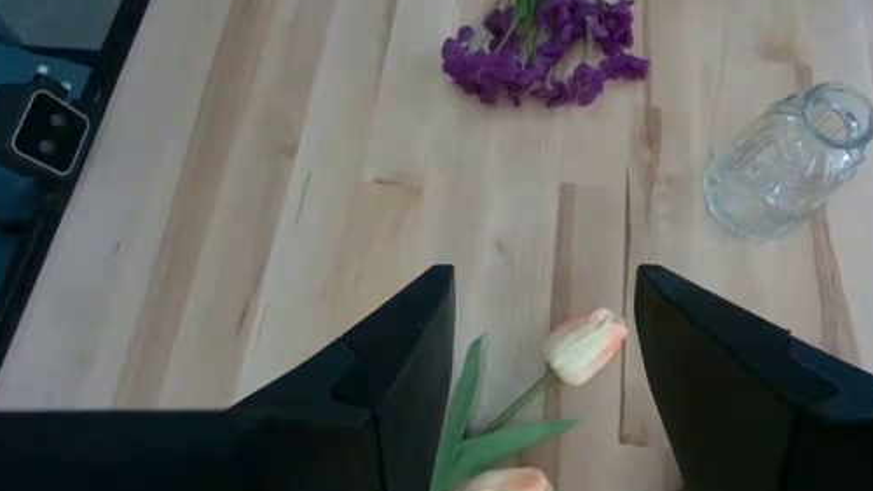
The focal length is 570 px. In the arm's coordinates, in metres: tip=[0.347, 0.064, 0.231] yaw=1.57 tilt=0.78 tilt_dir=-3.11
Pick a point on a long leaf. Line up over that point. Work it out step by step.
Long leaf: at (491, 448)
Where the gripper would land: (535, 395)
Offset right in the picture ~ -0.024 m
Offset up in the picture ~ -0.028 m
Picture right, in the arm's axes = (cos(yaw), sin(yaw)) = (cos(1.57), sin(1.57)) = (0.001, 1.000)
Picture up, in the arm's axes = (-sin(yaw), cos(yaw)) = (-1.000, 0.001)
Move = offset right * picture right + offset up * picture up = -0.024 * (0.001, 1.000) + (-0.028) * (-1.000, 0.001) = (0.028, -0.024) m
Target = tip + move = (0.347, 0.064) + (0.028, -0.024) = (0.375, 0.040) m
Distance to move = sqrt(0.028**2 + (-0.024)**2) = 0.037 m
Lined up before moving (within 0.02 m)? 0.037 >= 0.02, so no
